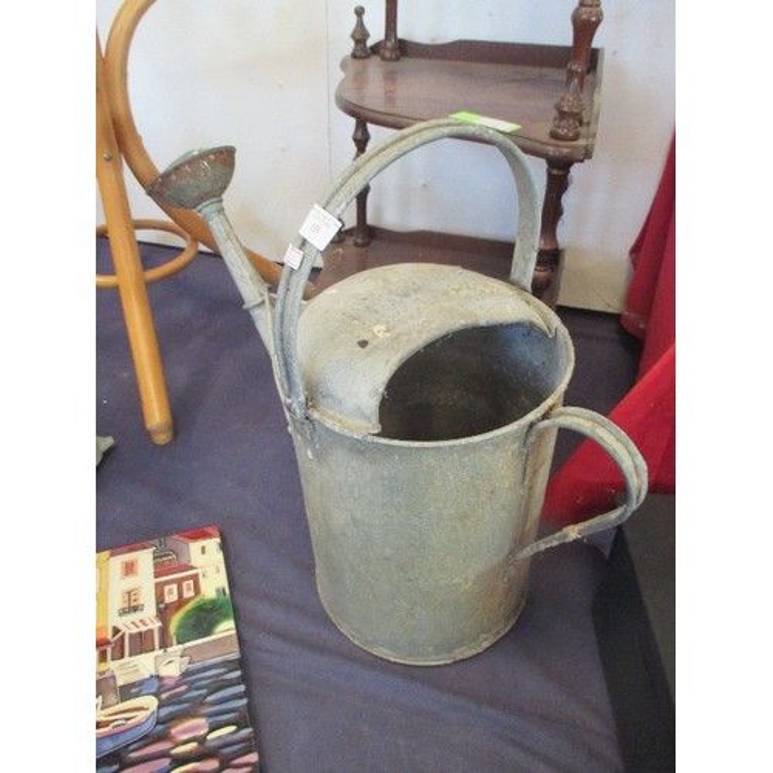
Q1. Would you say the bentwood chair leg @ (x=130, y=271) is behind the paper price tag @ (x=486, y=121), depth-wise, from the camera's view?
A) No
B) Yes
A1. B)

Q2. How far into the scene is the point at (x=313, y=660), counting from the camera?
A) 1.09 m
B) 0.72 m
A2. A)

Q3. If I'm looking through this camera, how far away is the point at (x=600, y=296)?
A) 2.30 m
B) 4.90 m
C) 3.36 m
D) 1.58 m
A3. D)

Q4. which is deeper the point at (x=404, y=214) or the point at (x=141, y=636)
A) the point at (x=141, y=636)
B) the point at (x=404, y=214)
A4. B)

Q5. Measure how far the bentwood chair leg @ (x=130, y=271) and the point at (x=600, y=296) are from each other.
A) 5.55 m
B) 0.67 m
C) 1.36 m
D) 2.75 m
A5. B)

